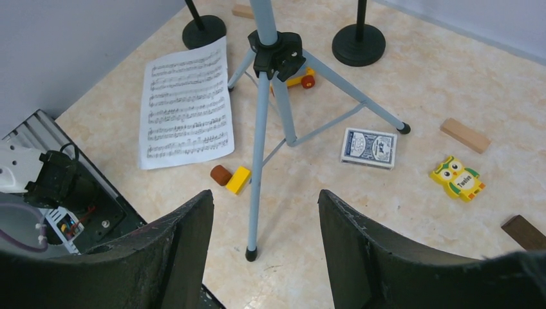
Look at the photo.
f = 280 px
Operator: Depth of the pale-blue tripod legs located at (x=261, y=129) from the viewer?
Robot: It's roughly 0.335 m from the lens.
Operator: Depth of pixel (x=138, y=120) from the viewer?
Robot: It's roughly 0.625 m from the lens.
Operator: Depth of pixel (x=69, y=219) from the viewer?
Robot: It's roughly 0.543 m from the lens.
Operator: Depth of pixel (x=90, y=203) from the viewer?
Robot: It's roughly 0.532 m from the lens.
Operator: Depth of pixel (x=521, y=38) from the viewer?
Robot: It's roughly 0.546 m from the lens.
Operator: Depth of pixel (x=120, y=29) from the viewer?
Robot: It's roughly 0.722 m from the lens.
